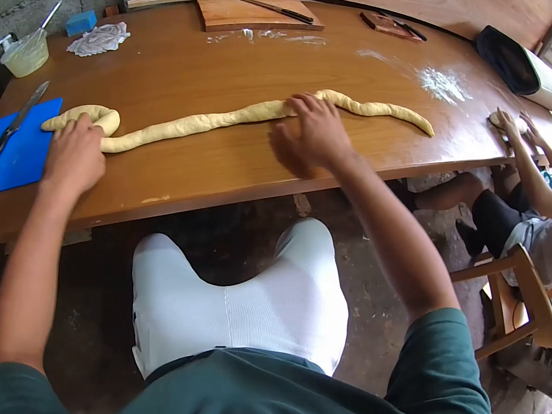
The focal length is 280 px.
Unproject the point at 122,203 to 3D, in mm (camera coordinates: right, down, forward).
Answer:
(-243, -7, 398)

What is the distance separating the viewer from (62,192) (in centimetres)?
27.6

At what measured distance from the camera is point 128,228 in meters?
1.18

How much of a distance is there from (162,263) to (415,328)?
0.54 m

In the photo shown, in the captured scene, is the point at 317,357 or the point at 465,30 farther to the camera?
the point at 465,30

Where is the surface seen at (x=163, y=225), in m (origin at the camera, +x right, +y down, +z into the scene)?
(-0.483, 0.081, 1.134)

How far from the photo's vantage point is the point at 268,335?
0.52 meters

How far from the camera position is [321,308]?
0.56m

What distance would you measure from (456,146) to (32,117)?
1026 mm

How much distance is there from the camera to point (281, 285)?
23.19 inches

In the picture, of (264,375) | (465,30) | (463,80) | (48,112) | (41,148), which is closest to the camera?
(264,375)

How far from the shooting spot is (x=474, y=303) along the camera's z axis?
3.972 ft

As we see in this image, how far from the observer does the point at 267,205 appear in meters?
1.31

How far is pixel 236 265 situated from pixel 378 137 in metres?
0.84

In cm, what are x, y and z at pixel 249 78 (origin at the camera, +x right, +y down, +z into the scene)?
(-5.4, -29.4, 58.8)

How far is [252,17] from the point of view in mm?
683

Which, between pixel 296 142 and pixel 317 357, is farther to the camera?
pixel 317 357

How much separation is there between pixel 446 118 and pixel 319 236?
1.648ft

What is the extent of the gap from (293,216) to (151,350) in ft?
3.05

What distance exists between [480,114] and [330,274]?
0.77 m

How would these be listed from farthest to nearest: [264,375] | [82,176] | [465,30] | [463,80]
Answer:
[465,30], [463,80], [264,375], [82,176]

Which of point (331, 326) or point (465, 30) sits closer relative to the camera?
point (331, 326)

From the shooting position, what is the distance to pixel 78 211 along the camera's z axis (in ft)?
1.25
